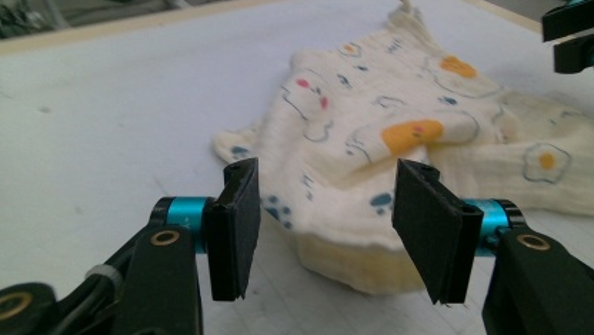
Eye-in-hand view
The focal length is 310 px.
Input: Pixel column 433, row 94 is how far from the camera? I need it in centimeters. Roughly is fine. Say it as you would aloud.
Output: Twenty-six centimetres.
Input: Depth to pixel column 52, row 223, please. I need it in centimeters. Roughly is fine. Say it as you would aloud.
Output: Sixteen centimetres.
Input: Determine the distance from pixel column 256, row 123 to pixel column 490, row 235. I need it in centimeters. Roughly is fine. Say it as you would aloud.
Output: Eighteen centimetres.
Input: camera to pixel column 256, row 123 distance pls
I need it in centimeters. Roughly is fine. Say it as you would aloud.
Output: Twenty-three centimetres.
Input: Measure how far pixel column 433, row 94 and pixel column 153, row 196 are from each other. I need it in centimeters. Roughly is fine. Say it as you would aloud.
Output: Twenty-three centimetres.
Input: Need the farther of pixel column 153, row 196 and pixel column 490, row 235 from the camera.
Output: Pixel column 153, row 196.
